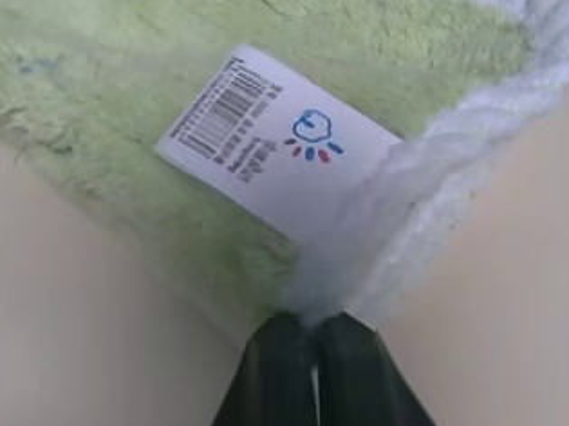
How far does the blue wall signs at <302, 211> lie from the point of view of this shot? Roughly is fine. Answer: not in the image
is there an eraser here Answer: nope
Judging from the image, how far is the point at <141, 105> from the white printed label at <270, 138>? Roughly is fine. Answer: 4 cm
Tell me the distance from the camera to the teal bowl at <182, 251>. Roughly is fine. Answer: not in this picture
